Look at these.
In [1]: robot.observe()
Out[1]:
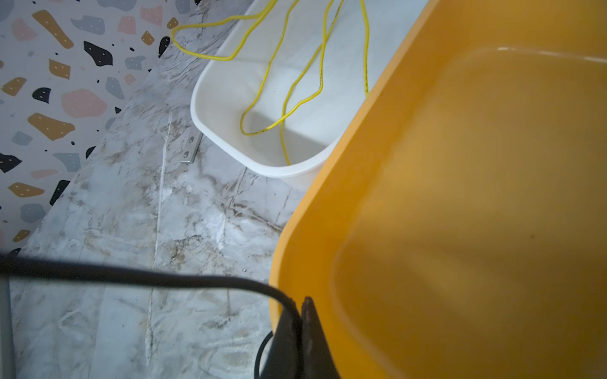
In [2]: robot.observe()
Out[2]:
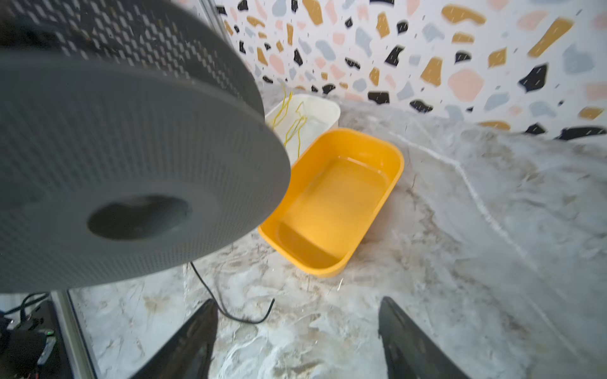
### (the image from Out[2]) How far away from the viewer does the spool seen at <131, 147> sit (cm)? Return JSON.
{"estimate_cm": 8.7}

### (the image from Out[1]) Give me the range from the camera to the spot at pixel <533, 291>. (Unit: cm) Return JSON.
{"estimate_cm": 11.0}

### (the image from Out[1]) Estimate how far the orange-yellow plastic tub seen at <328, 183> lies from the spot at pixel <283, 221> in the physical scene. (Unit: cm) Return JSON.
{"estimate_cm": 8.8}

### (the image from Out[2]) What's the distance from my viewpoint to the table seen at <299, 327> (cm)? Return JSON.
{"estimate_cm": 29.8}

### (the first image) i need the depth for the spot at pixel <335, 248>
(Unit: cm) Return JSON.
{"estimate_cm": 14.8}

